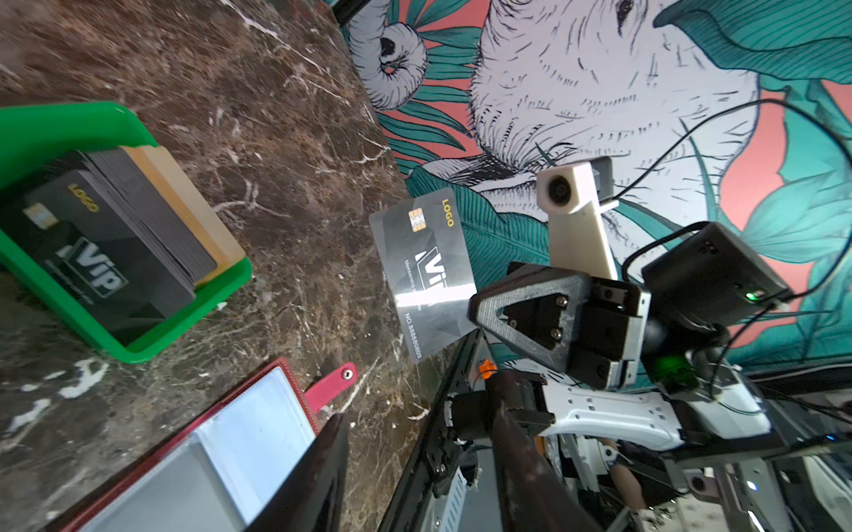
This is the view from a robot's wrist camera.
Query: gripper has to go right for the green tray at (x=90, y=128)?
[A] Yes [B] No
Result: B
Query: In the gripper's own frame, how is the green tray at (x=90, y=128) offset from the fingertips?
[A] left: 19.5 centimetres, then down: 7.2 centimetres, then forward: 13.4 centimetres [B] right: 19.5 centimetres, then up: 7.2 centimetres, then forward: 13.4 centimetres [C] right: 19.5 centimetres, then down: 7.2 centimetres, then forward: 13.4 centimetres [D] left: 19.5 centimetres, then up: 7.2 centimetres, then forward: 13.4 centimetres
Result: D
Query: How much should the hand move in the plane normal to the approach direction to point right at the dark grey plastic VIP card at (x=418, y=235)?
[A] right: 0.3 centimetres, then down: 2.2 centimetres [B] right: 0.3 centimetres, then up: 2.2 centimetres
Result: B
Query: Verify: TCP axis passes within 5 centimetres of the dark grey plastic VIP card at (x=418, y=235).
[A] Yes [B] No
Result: A
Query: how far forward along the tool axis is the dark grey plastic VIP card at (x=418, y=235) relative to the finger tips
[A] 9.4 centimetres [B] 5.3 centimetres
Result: A
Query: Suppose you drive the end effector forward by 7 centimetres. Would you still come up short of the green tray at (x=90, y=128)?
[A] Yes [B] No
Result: A
